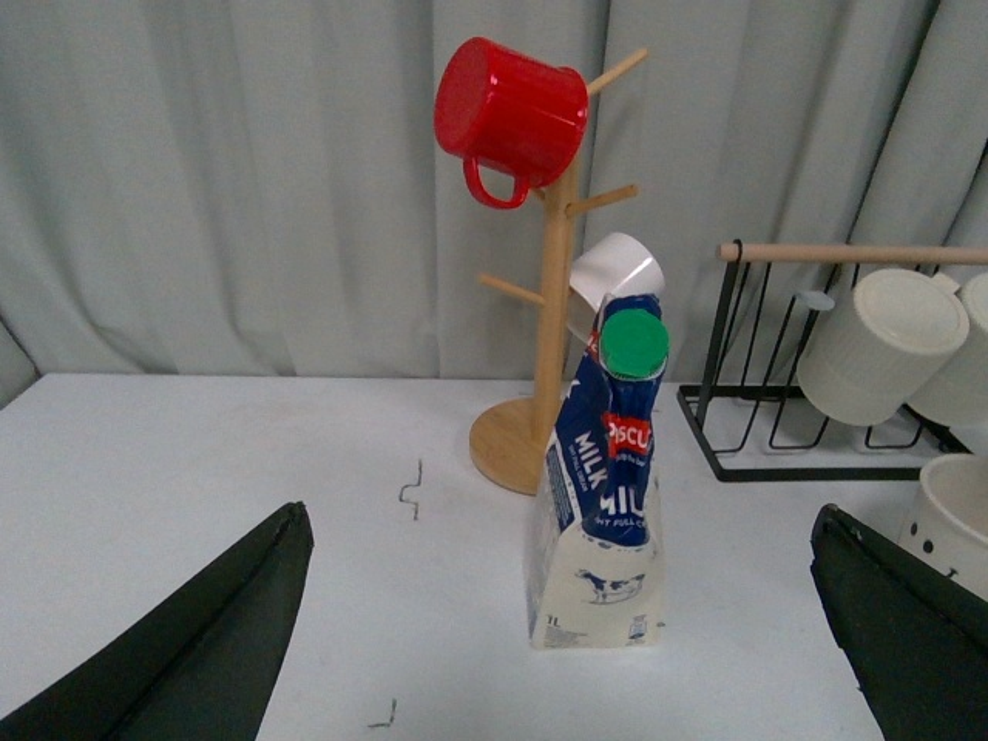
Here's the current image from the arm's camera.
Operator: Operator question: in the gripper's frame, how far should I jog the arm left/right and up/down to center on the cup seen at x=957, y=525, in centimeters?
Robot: 24.9 cm to the right, 17.0 cm down
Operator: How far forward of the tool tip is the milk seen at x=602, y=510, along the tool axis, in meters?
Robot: 0.118 m
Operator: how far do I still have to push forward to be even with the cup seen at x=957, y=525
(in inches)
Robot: 6.9 in
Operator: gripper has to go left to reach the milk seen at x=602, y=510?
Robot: no
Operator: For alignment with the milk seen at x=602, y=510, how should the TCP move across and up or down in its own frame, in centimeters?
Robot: 3.7 cm to the right, 10.6 cm down
